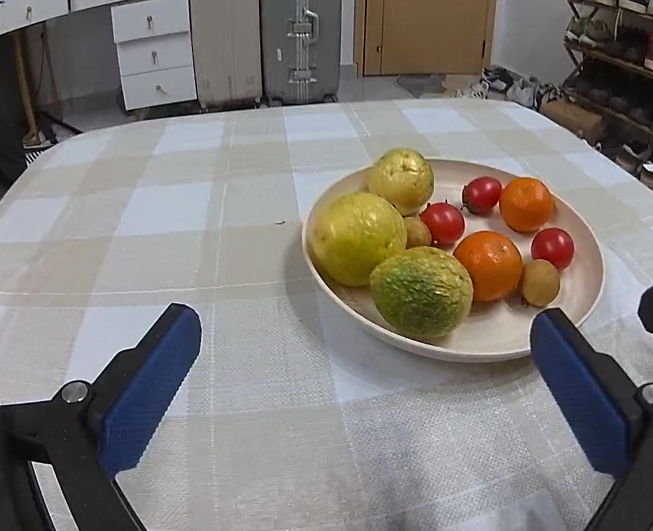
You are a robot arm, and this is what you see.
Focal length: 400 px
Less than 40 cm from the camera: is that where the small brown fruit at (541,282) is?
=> Yes.
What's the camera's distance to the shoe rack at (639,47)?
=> 98.3 cm.
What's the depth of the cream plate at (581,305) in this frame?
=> 19.8 cm.
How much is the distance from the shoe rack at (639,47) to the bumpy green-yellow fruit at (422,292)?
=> 161.7 cm.
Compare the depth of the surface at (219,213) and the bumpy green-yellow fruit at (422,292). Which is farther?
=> The surface at (219,213).
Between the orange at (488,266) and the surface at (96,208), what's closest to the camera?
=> The orange at (488,266).
